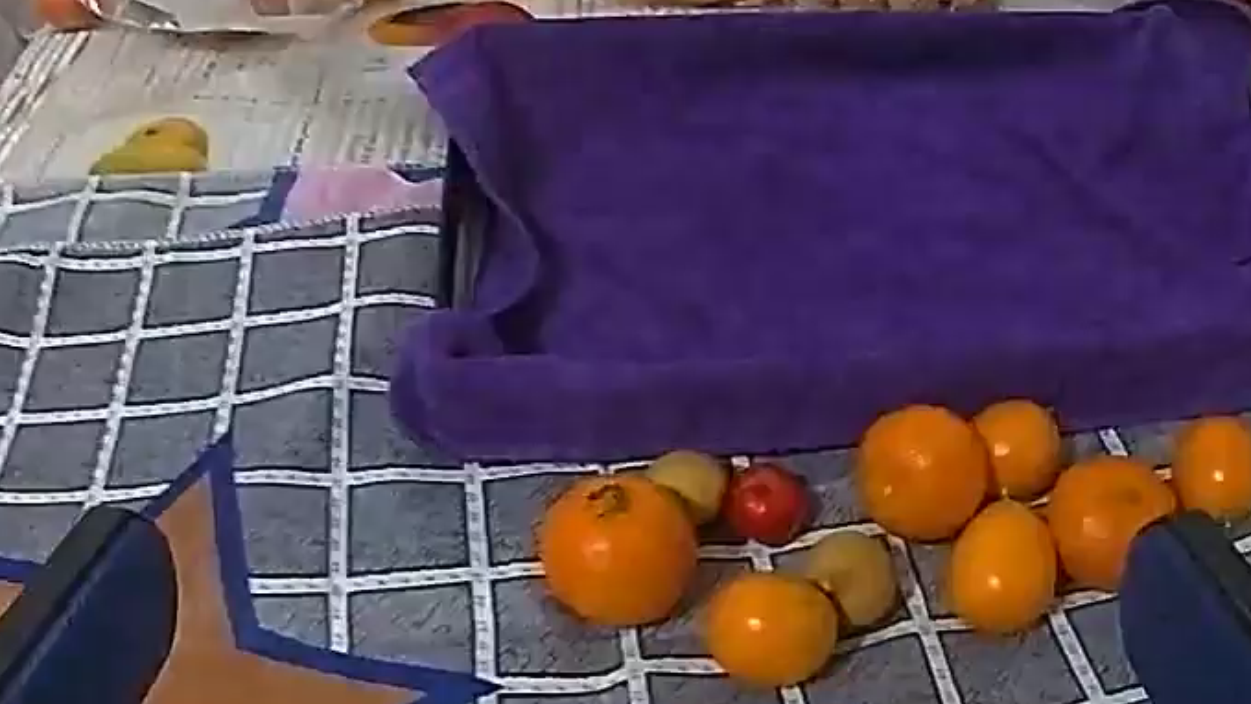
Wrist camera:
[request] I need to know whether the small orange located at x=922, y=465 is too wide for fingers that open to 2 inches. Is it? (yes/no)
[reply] No.
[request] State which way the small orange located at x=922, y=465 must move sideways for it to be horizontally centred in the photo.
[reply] left
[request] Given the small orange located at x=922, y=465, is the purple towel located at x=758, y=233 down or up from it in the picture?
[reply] up
